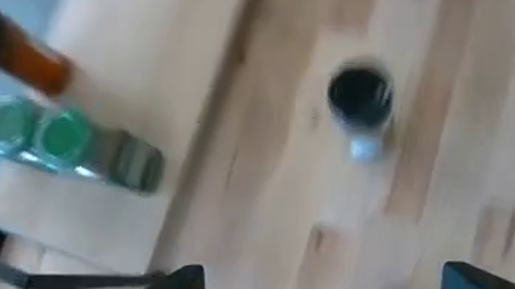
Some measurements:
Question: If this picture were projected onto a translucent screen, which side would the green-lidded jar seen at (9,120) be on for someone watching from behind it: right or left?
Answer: right

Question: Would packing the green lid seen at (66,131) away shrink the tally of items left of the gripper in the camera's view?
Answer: yes

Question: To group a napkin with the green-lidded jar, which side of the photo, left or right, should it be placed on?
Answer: left

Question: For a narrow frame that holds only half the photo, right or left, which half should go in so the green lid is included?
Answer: left

